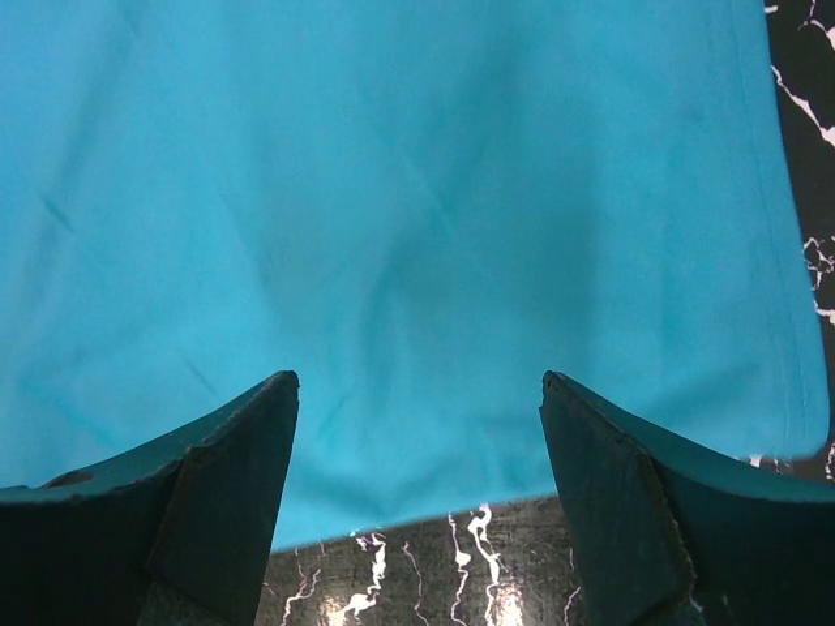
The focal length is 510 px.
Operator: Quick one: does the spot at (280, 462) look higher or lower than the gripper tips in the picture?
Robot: Lower
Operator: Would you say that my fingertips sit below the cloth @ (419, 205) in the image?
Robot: Yes
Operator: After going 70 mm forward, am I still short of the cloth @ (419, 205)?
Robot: Yes
